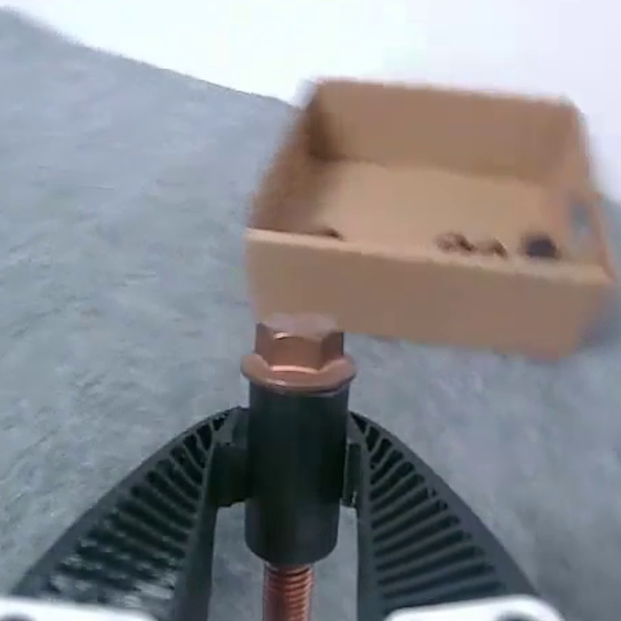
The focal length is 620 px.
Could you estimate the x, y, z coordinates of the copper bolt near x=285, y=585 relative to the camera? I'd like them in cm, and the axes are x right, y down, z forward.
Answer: -0.9, 5.7, 12.9
